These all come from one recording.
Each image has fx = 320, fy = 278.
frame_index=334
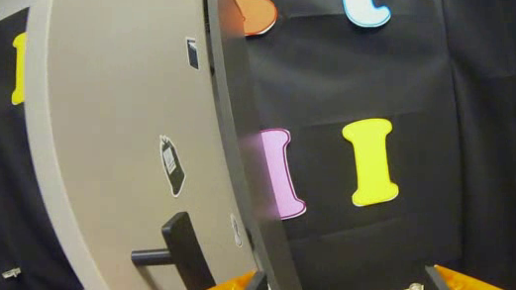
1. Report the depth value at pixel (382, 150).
Estimated at 1.030 meters.
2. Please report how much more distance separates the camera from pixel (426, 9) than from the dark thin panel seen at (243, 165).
Estimated 0.475 meters.
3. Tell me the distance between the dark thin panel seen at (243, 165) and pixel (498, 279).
approx 1.055 meters
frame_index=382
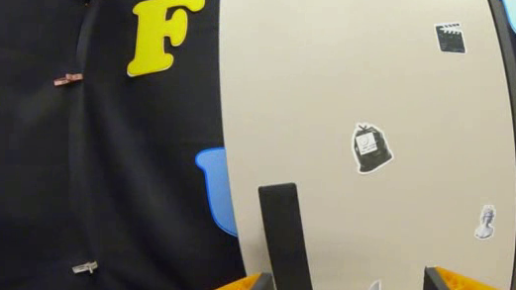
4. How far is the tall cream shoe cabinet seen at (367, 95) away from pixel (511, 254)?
I get 0.333 meters.
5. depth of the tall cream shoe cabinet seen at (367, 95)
Roughly 0.312 meters from the viewpoint.
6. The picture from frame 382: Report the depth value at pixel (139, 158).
Close to 0.866 meters.
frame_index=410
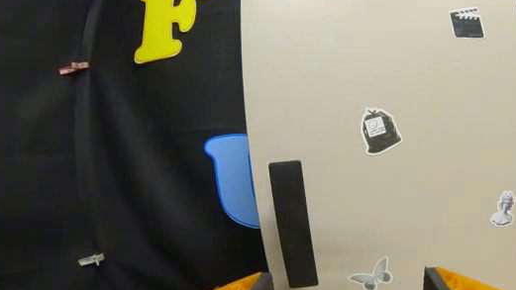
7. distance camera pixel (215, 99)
About 0.817 meters.
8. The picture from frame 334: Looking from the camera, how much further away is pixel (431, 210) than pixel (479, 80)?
That's about 0.173 meters.
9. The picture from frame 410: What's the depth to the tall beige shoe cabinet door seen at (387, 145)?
It's 0.321 meters away.
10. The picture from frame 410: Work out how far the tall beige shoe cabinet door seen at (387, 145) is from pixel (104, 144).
About 0.817 meters.
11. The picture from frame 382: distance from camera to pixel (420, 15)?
It's roughly 0.323 meters from the lens.
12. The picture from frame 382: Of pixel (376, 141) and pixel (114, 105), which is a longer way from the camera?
pixel (114, 105)
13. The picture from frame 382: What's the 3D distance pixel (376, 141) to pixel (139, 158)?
Estimated: 0.719 meters.
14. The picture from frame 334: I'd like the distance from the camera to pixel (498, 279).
About 0.835 meters from the camera.
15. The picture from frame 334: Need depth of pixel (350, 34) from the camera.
I'd say 1.003 meters.
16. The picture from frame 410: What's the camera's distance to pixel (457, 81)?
The depth is 0.311 meters.
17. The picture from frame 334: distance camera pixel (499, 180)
Roughly 0.829 meters.
